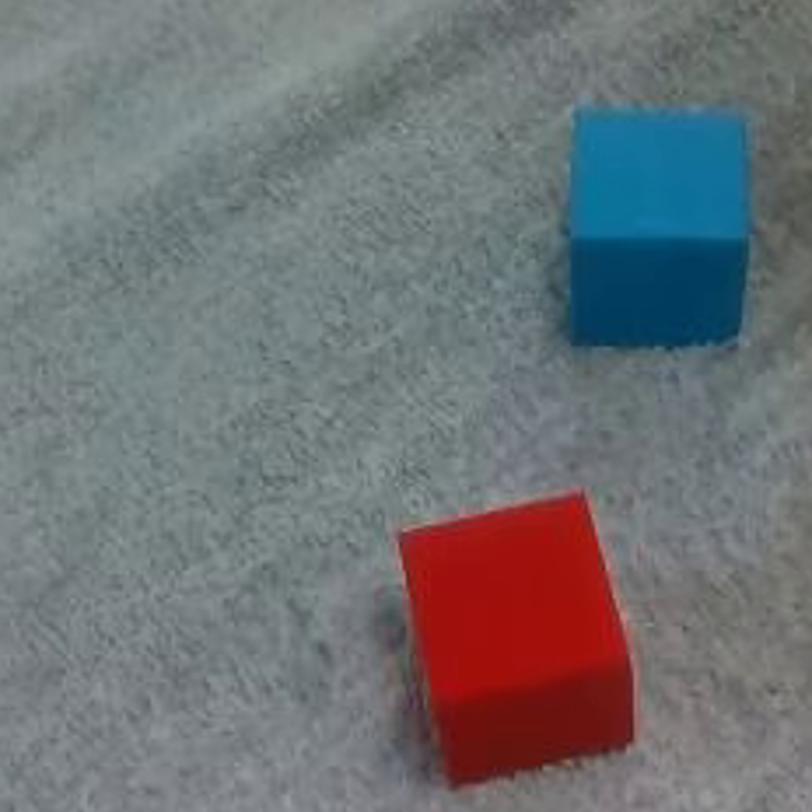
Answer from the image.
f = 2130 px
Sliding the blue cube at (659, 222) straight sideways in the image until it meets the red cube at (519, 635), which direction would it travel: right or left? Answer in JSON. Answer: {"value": "left"}
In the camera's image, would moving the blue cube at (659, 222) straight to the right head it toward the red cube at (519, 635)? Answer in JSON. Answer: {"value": "no"}
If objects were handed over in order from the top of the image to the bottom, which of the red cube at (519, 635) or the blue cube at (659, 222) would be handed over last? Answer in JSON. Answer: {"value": "the red cube"}
